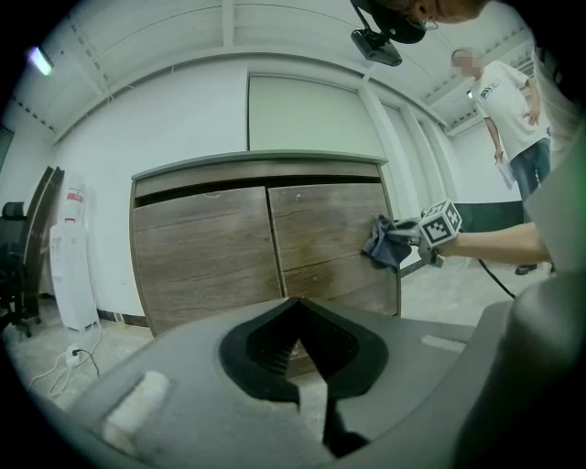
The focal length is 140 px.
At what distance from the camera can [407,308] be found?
0.704 m

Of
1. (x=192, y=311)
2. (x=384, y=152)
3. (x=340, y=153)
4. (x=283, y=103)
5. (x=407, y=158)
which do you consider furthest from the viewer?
(x=407, y=158)

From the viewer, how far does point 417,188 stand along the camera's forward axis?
4.717 feet

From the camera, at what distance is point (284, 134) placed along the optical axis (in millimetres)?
1124

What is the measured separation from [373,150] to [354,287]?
1612mm

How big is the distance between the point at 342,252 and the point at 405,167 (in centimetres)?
159.3

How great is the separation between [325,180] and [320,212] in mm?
91

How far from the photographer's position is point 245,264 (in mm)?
293

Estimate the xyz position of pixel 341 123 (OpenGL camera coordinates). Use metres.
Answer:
(0.544, 1.189, -1.256)

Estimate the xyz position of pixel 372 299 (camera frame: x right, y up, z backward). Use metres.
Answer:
(0.236, -0.207, -0.353)

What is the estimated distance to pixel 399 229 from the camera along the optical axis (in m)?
0.348

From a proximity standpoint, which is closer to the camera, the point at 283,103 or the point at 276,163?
the point at 276,163

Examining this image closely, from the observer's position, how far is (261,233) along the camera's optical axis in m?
0.306

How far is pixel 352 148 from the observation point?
1.250 metres

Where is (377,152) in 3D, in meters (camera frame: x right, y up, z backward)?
(0.975, 0.898, -1.320)

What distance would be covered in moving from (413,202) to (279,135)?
4.947 ft

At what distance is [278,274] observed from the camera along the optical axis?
1.011 ft

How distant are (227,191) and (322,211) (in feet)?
0.767

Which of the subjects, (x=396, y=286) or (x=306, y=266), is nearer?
(x=306, y=266)

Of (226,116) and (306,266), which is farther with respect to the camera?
(226,116)

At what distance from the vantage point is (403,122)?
154.7 cm

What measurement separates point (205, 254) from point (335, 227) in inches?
12.46

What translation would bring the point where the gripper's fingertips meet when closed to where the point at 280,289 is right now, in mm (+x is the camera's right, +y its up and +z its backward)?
(-36, -83, -196)

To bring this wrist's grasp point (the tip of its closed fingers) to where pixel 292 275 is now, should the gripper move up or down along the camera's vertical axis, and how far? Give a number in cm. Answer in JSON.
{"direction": "down", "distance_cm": 5.1}

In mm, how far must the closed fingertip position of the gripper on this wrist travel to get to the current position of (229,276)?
234

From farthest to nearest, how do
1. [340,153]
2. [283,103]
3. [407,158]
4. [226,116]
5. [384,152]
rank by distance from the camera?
1. [407,158]
2. [384,152]
3. [283,103]
4. [226,116]
5. [340,153]

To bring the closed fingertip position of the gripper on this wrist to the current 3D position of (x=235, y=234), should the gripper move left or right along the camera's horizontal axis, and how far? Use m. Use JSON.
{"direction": "left", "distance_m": 0.135}
